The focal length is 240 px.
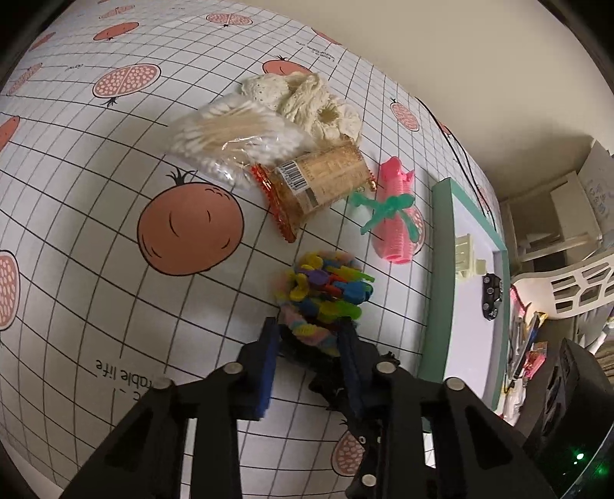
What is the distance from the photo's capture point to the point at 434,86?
331 millimetres

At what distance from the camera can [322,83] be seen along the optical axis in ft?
0.513

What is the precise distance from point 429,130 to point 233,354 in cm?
44.0

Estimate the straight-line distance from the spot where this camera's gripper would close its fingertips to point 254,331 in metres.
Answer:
0.033

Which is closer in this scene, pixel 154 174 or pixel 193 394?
pixel 193 394

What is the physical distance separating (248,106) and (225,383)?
0.169 metres

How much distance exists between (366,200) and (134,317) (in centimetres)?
18.4

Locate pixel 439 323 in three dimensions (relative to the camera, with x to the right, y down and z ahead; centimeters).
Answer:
(12.8, 5.7, 19.7)

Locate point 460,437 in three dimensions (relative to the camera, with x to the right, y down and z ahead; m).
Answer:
(0.042, 0.047, 0.041)

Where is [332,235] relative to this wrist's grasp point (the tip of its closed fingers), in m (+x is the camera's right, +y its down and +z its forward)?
(0.021, -0.057, 0.049)

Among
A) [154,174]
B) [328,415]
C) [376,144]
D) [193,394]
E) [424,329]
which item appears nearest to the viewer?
[193,394]

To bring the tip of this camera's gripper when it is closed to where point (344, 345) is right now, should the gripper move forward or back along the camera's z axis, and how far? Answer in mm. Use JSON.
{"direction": "back", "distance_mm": 39}

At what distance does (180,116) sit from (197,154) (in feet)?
0.202

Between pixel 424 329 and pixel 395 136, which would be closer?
pixel 424 329

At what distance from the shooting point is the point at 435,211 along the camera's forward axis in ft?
0.831

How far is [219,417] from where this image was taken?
0.172ft

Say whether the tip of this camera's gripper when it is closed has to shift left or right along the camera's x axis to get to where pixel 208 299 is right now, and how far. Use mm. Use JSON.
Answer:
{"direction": "left", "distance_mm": 57}

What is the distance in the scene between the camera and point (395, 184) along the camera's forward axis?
0.202 metres

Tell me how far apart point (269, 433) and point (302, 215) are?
0.145m

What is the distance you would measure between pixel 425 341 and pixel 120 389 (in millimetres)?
253

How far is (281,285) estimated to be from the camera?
15.1 cm

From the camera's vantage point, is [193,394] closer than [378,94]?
Yes

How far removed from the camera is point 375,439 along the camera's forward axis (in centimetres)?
9.8

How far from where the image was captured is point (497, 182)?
0.474 metres

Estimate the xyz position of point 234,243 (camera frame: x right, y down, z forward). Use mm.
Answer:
(-45, -13, 144)

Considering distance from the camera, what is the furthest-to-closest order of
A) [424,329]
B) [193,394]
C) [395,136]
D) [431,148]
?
1. [431,148]
2. [395,136]
3. [424,329]
4. [193,394]

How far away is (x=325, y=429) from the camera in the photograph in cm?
14.3
